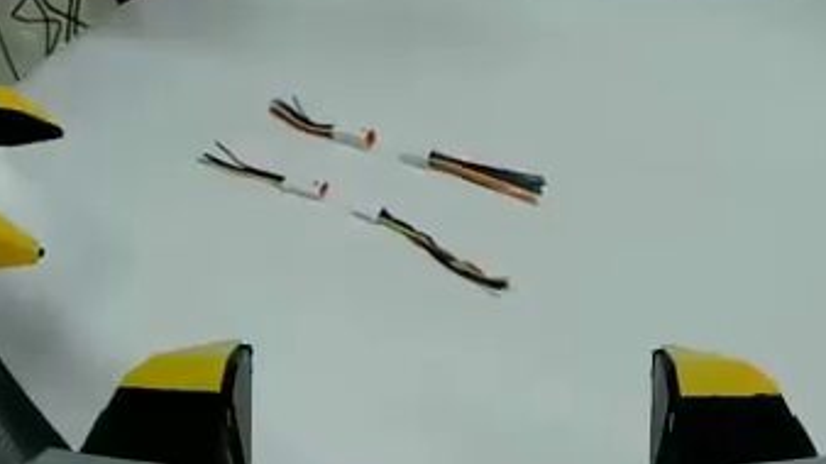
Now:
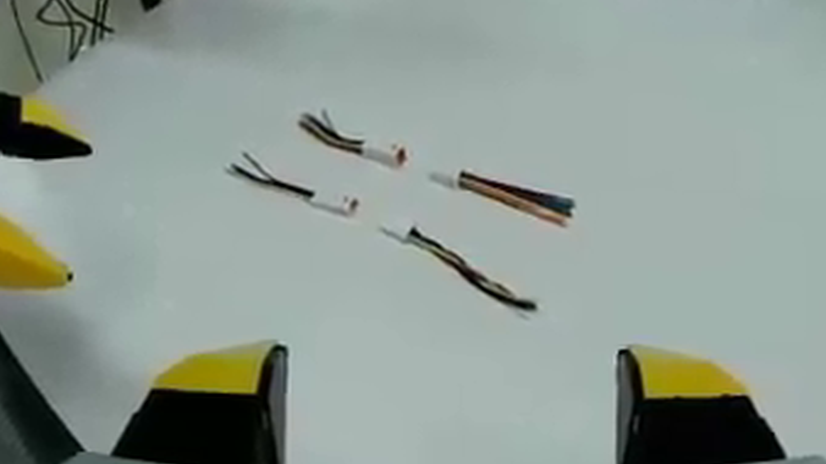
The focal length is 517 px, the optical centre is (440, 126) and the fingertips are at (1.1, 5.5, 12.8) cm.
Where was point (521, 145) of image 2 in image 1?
[494, 126]
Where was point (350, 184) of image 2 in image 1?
[320, 168]
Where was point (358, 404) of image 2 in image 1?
[330, 390]
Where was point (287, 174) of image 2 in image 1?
[258, 160]
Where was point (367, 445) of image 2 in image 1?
[341, 432]
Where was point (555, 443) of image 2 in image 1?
[533, 425]
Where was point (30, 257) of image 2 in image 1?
[1, 235]
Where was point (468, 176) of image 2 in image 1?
[438, 156]
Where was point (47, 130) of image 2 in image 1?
[17, 114]
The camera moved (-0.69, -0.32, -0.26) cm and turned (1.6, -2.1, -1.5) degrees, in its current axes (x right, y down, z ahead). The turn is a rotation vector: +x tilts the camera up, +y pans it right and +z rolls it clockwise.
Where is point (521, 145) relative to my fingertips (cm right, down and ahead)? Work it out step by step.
In image 1: (494, 126)
Lens distortion: small
Without the rotation = (494, 126) rotated by (-1.6, 2.1, 1.5) degrees = (513, 142)
Shift in x = 513 − 521 = -8 px, too small to triangulate
Depth ≈ 32.2 cm
Right of the camera = (x − centre x) × depth / focal length = (521 − 440) × 32.2 / 517 = 5.0 cm
Down from the camera = (y − centre y) × depth / focal length = (145 − 126) × 32.2 / 517 = 1.2 cm
Offset = (right, down, depth) − fingertips = (5.0, 1.2, 32.2) − (1.1, 5.5, 12.8) = (3.9, -4.3, 19.4) cm
Between the fingers? no
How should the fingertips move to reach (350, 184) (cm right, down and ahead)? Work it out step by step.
In image 1: (320, 168)
Lens distortion: too large to triangulate
Depth ≈ 30.7 cm
Right of the camera = (x − centre x) × depth / focal length = (350 − 440) × 30.7 / 517 = -5.3 cm
Down from the camera = (y − centre y) × depth / focal length = (184 − 126) × 30.7 / 517 = 3.4 cm
Offset = (right, down, depth) − fingertips = (-5.3, 3.4, 30.7) − (1.1, 5.5, 12.8) = (-6.4, -2.1, 17.9) cm
Between the fingers? no
